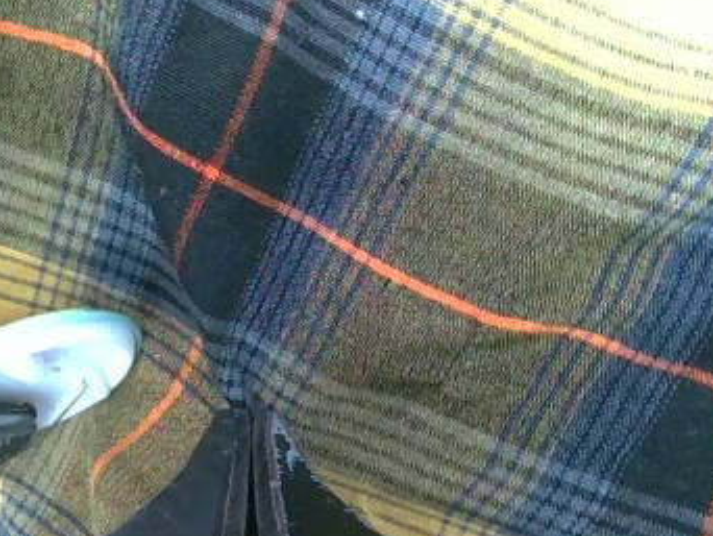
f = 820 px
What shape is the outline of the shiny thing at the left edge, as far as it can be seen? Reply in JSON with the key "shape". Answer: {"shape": "rounded"}
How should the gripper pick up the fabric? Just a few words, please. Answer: Pinch a fold and lift gently
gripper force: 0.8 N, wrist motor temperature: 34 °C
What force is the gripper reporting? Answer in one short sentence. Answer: The gripper is reporting a force of 0.8 N.
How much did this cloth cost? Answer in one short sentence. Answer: I can't tell the cloth's price from a photo.
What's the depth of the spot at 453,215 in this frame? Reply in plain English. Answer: The estimated depth of the spot at 453,215 from the camera is 4.8 in.
